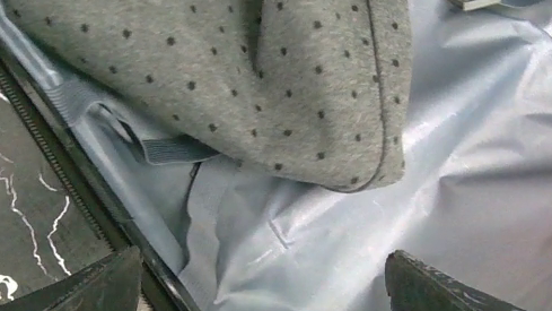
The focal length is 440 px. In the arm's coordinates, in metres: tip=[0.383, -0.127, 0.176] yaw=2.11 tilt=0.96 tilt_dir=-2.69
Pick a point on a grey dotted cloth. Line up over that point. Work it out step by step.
Grey dotted cloth: pixel (315, 26)
Where the gripper would land: (237, 252)
Error right in the picture ~ 0.030 m
Error up in the picture ~ 0.111 m
Picture right, in the arm's axes = (cos(yaw), sin(yaw)) = (cos(2.11), sin(2.11)) = (-0.513, 0.858)
Picture up, in the arm's axes = (-sin(yaw), cos(yaw)) = (-0.858, -0.513)
Move = error right * picture right + error up * picture up = 0.030 * (-0.513, 0.858) + 0.111 * (-0.858, -0.513) = (-0.111, -0.031) m
New position = tip + move = (0.383, -0.127) + (-0.111, -0.031) = (0.272, -0.158) m
Length of the move = sqrt((-0.111)**2 + (-0.031)**2) = 0.115 m
Lined up already (within 0.02 m)? 0.115 >= 0.02, so no
